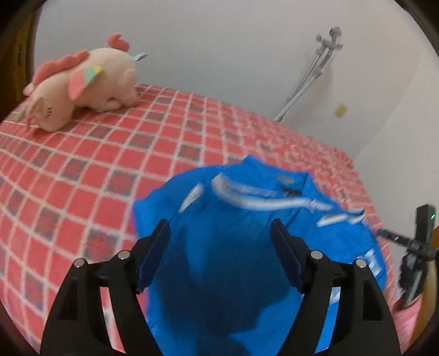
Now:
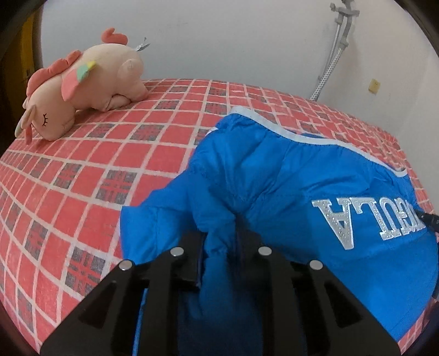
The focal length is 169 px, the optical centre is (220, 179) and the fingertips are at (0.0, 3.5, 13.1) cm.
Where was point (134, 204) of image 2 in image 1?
[138, 198]
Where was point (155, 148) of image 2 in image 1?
[150, 155]
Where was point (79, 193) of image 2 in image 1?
[89, 186]
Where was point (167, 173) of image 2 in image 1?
[161, 177]
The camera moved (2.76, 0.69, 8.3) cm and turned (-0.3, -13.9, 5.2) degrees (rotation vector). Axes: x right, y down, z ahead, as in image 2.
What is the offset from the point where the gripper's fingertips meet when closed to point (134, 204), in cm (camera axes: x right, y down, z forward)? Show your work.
In image 1: (138, 198)
Lens distortion: large, but it has little effect on this depth
Corrected for the turn = (138, 198) rotated by (0.3, 13.9, -5.2) degrees = (186, 201)
Parallax in x = 186 - 134 = 52 px
Pixels from centre = 186 - 220 = -34 px
Depth = (focal length * move right - pixels from centre * move ahead) / parallax = (169 * 2.76 - (-34) * 8.3) / 52 = (466.44 - (-282.2)) / 52 = 748.64 / 52 = 14.4 cm
Right of the camera: about -8.2 cm
Down from the camera: about 2.3 cm
From the fingertips = (right, down, depth) - fingertips = (-8.2, 2.3, 14.4) - (0.0, 3.5, 13.1) = (-8.2, -1.2, 1.3) cm
If I closed now, would that point be between the fingertips? no
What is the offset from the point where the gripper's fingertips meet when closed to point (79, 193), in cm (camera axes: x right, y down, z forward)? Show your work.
In image 1: (89, 186)
Lens distortion: too large to triangulate
Depth: about 14.3 cm
Right of the camera: about -16.4 cm
Down from the camera: about 1.5 cm
From the fingertips = (right, down, depth) - fingertips = (-16.4, 1.5, 14.3) - (0.0, 3.5, 13.1) = (-16.4, -2.0, 1.2) cm
If I closed now, would that point be between the fingertips? no
